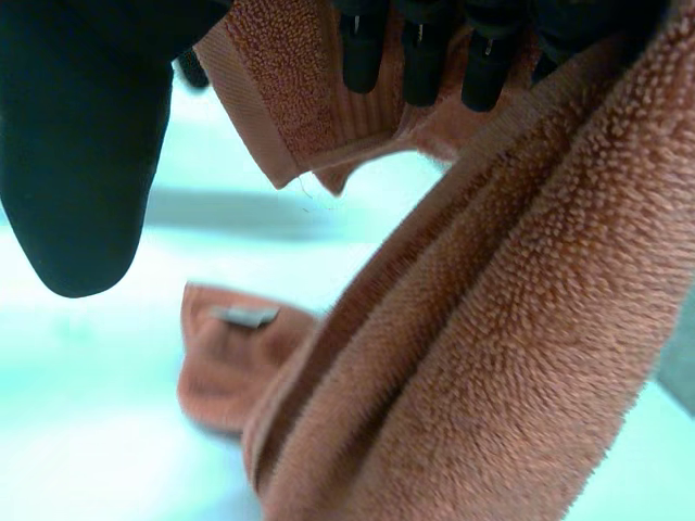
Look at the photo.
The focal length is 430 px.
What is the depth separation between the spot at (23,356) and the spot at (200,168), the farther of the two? My estimate is 24.1cm.
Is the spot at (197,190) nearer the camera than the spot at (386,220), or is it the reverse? I'd say the spot at (197,190).
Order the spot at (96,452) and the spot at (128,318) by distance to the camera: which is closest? The nearer one is the spot at (96,452).
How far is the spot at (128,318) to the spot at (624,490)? Roughly 49.7cm in a straight line.
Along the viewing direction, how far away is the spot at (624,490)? Its depth is about 40.7cm.
